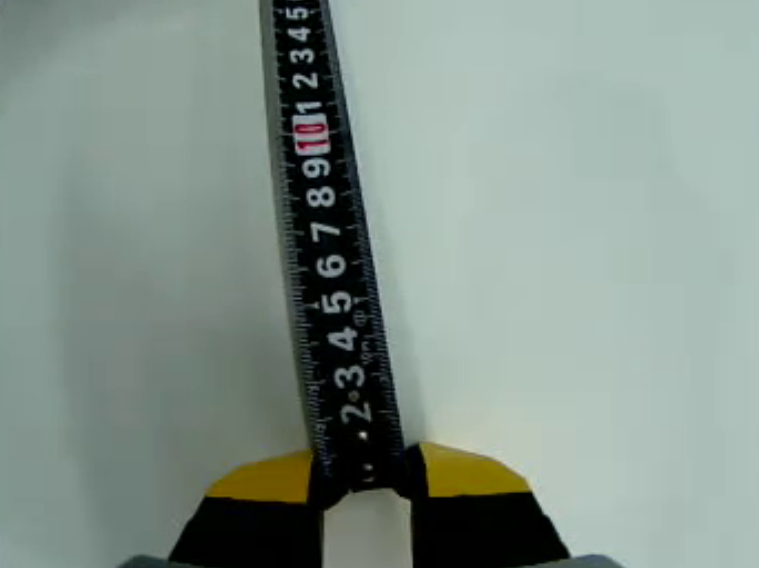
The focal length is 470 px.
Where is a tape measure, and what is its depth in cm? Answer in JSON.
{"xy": [336, 313], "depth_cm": 12.1}
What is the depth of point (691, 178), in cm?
13.9
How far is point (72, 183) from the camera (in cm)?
15.0
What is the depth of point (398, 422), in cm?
11.4
